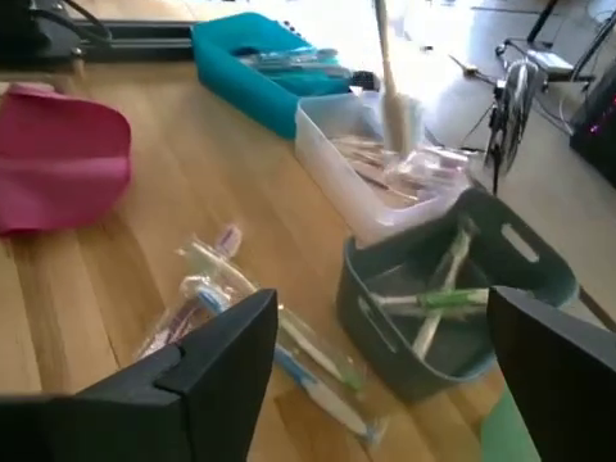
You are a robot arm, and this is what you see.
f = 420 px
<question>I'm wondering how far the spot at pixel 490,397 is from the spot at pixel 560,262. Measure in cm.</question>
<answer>About 14.2 centimetres apart.</answer>
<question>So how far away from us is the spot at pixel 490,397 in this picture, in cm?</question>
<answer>Estimated at 34.9 centimetres.</answer>
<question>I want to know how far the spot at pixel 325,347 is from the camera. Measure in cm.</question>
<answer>Depth: 34.9 centimetres.</answer>
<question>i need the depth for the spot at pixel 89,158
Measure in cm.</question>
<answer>It's 41.1 centimetres away.</answer>
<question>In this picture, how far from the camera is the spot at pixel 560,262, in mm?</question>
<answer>Estimated at 370 millimetres.</answer>
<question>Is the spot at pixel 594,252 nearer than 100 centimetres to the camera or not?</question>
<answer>no</answer>
